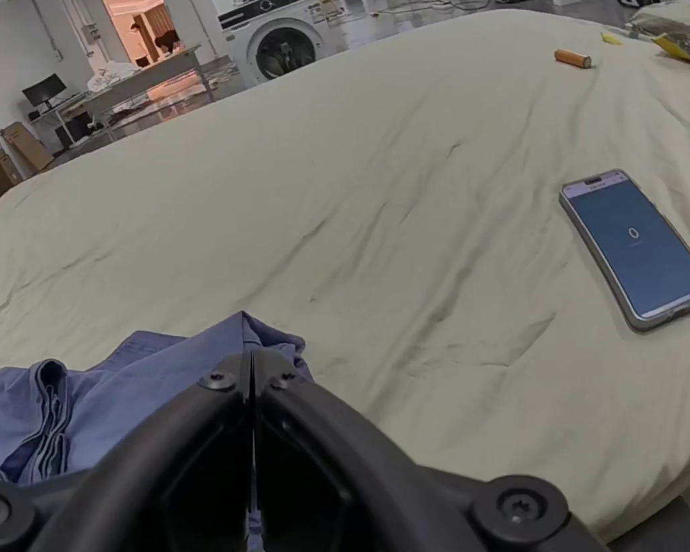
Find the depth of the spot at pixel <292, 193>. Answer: around 449 millimeters
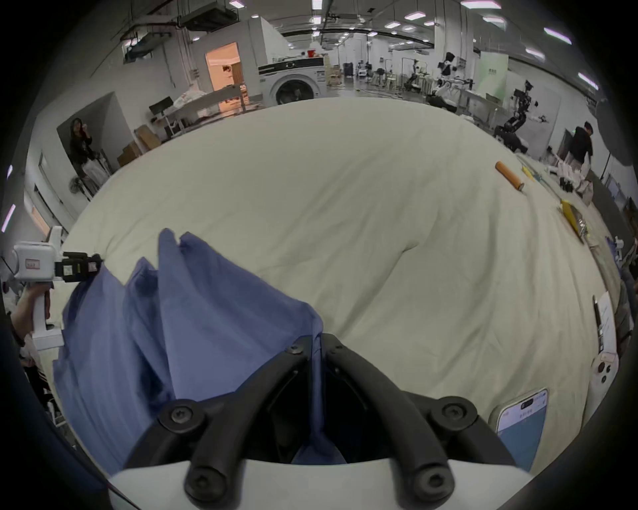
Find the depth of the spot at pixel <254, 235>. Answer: around 175 millimeters
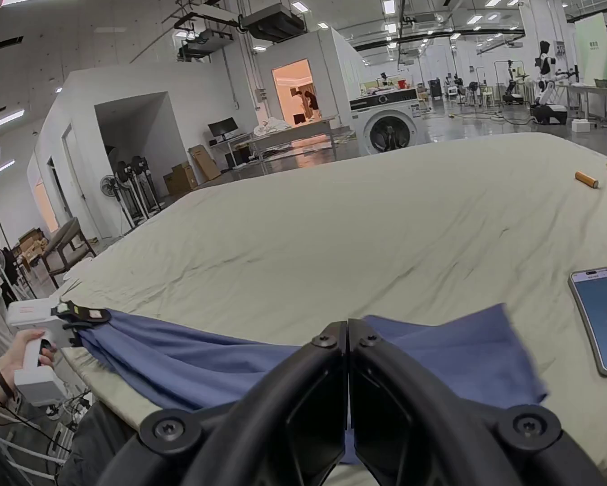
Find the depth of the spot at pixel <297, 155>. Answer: around 5945 millimeters
